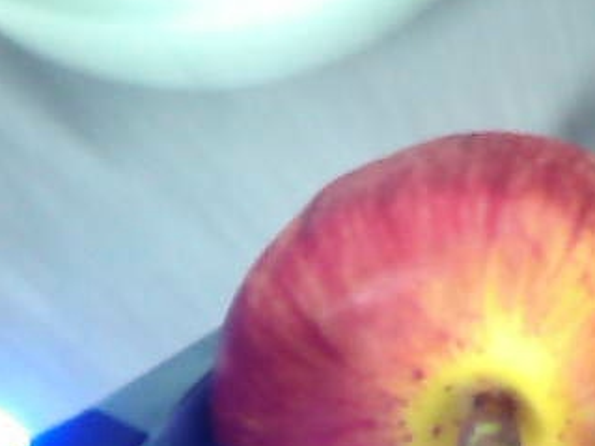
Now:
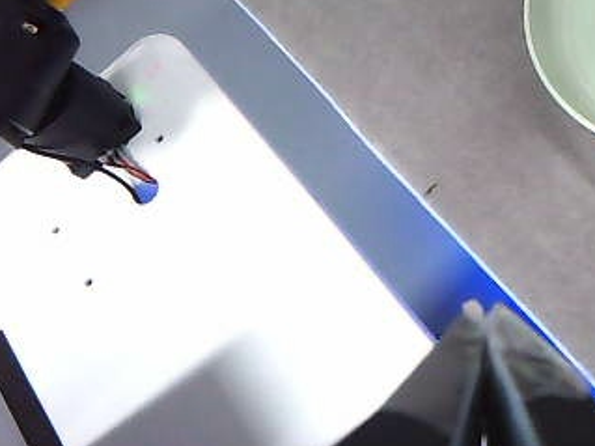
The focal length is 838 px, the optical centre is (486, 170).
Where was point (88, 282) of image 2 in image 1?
out of view
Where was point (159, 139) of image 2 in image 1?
out of view
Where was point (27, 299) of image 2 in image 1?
out of view
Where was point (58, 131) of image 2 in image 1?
out of view
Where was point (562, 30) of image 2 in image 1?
out of view
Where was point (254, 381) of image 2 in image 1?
out of view
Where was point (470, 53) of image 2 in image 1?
out of view
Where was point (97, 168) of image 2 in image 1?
out of view
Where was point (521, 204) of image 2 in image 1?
out of view
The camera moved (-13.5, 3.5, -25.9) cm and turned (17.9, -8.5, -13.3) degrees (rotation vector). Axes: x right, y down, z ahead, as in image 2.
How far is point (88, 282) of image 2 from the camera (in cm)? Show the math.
In image 1: out of view, so can't triangulate
Depth by eye ≈ 54.7 cm
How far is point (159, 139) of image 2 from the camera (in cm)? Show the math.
In image 1: out of view, so can't triangulate
Depth by eye ≈ 57.3 cm
